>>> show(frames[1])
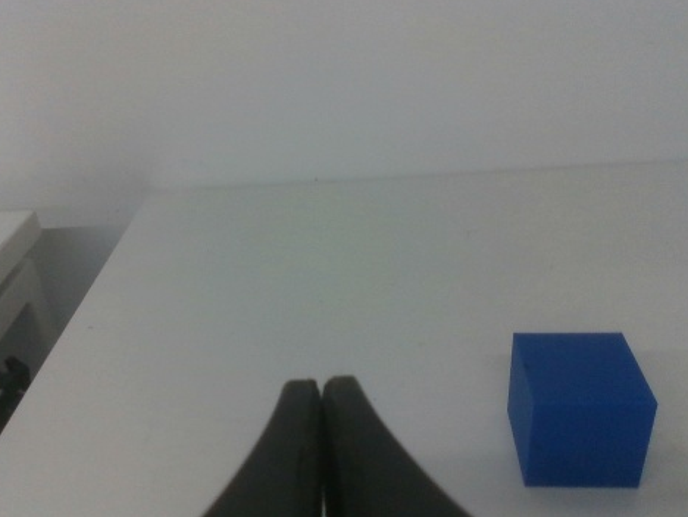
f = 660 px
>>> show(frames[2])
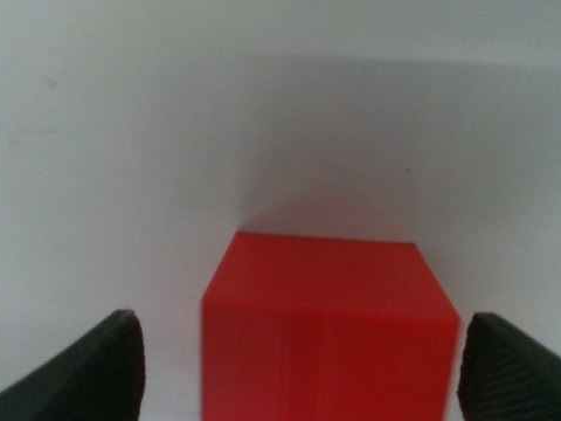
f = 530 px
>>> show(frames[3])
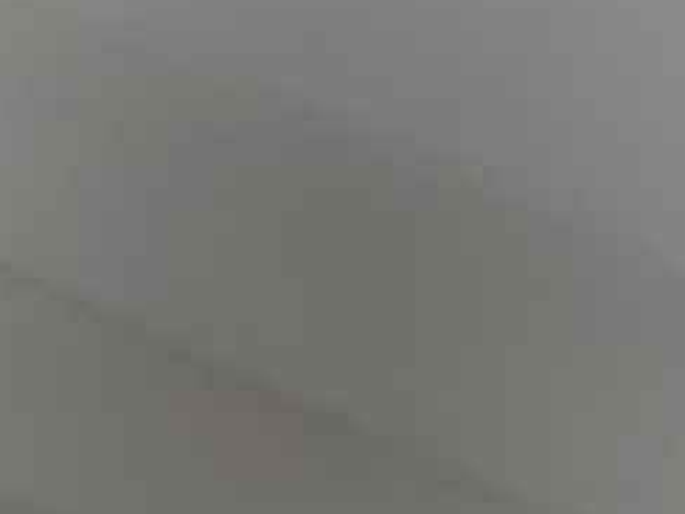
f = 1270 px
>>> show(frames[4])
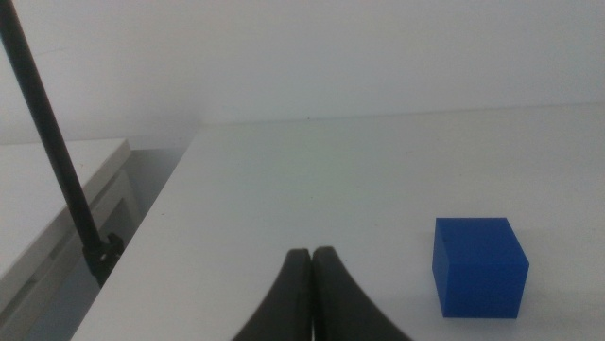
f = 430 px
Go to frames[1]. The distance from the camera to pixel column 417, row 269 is 48.0 centimeters.
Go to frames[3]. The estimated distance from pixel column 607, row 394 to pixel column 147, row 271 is 24.3 centimeters.
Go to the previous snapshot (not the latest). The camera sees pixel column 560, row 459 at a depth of 64.8 centimeters.
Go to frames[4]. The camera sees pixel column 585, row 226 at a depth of 37.1 centimeters.
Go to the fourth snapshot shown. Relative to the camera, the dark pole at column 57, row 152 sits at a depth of 40.9 centimeters.
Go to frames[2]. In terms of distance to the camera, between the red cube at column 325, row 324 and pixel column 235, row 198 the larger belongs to pixel column 235, row 198.
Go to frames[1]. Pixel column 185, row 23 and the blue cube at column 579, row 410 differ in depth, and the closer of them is the blue cube at column 579, row 410.
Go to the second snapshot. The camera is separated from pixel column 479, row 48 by 14.2 centimeters.
